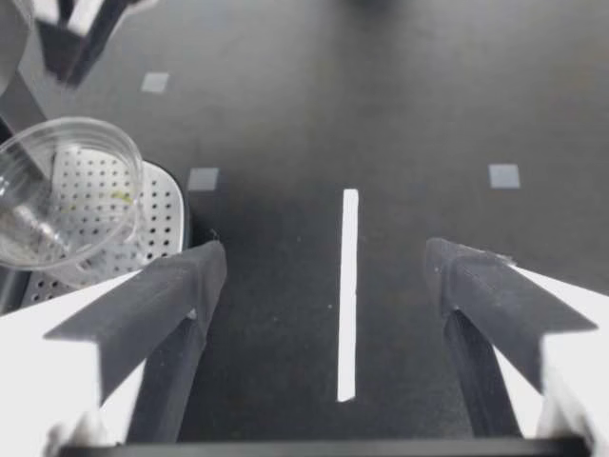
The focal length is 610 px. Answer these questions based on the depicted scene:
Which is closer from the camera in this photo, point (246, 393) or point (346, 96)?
point (246, 393)

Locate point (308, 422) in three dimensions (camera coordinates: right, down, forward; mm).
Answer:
(-9, 114, 352)

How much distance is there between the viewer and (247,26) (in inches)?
20.38

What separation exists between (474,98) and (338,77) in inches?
4.21

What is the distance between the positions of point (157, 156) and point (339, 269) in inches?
6.59

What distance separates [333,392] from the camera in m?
0.36

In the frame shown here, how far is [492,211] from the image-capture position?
1.351 feet

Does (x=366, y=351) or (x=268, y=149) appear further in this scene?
(x=268, y=149)

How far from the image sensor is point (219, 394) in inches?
14.32

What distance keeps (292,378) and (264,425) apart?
0.03 metres

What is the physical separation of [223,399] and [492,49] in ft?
1.10

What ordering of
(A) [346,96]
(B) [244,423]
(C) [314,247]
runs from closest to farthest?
(B) [244,423] → (C) [314,247] → (A) [346,96]

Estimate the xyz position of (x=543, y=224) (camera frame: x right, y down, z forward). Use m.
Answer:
(0.147, -0.001, 0.404)

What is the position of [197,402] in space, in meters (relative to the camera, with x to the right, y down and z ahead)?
(-0.075, 0.106, 0.362)

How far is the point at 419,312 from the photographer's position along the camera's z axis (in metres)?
0.38

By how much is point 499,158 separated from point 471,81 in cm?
7.5

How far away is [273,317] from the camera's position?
38.6 cm

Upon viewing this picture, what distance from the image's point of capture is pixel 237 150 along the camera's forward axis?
45.3 centimetres

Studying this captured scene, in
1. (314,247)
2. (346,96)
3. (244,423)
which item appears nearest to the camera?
(244,423)

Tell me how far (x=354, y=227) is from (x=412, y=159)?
0.228 ft

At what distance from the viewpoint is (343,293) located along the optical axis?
39.0 centimetres

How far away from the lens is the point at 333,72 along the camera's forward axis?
1.590 feet

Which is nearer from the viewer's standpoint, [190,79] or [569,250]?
[569,250]
